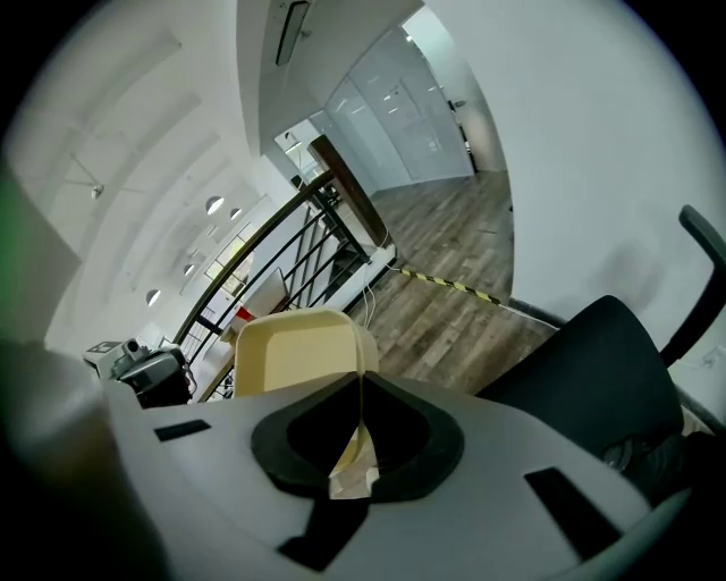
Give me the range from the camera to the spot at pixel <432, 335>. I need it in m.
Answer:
roughly 1.004 meters
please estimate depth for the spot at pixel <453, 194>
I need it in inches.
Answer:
roughly 75.9 inches
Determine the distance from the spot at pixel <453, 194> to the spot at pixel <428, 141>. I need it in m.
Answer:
roughly 1.033 meters
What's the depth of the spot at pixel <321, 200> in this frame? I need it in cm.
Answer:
roughly 127.3 centimeters
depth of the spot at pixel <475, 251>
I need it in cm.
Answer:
roughly 119.9 centimeters
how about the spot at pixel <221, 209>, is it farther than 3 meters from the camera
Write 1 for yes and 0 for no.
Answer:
1
